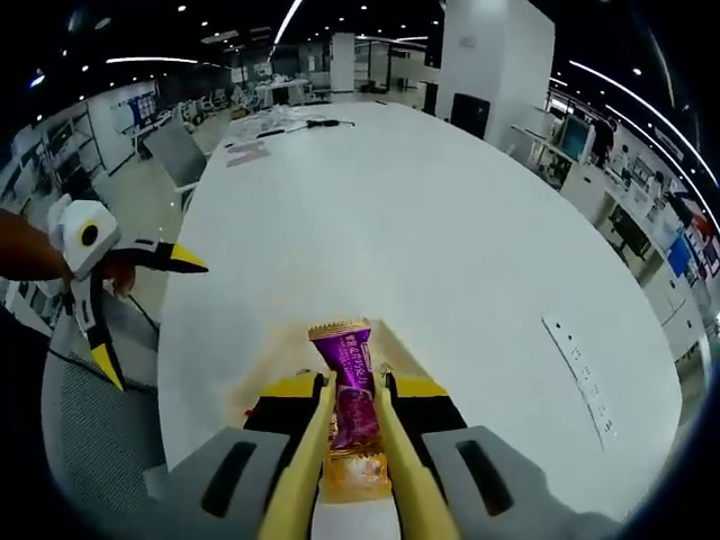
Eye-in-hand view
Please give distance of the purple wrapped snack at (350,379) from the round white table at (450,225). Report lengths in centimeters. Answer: 39.2 centimeters.
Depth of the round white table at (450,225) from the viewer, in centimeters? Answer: 43.3 centimeters.
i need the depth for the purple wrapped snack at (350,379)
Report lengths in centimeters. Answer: 12.1 centimeters.
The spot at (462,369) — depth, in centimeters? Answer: 25.3 centimeters.
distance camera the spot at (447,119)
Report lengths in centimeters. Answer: 235.1 centimeters.
